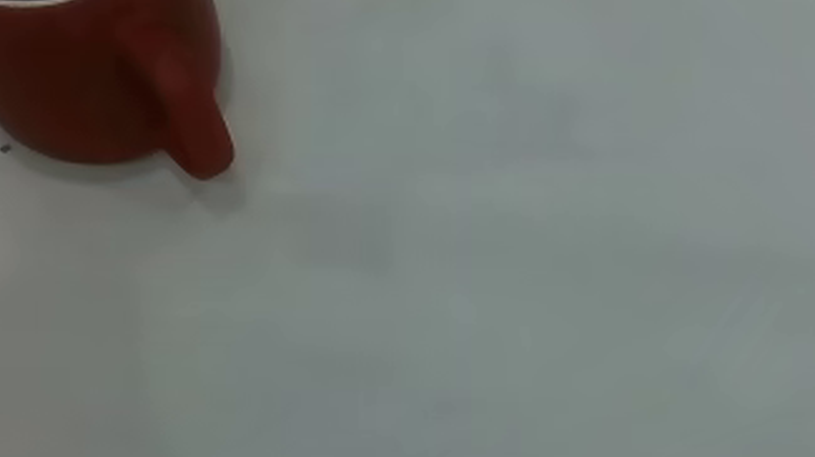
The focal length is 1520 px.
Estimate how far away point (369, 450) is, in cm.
53.0
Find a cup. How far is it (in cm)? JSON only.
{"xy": [96, 74], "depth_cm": 54.3}
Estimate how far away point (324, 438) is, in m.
0.533
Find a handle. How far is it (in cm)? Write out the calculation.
Pixel: (201, 141)
Edges: (149, 25), (217, 173)
Apparent span = √((217 - 149)² + (173 - 25)²) = 163 px
True span ≈ 5.8 cm
Depth = focal length × true span / apparent span = 1520 × 5.8 / 163 = 54.1 cm
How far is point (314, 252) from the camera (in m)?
0.572
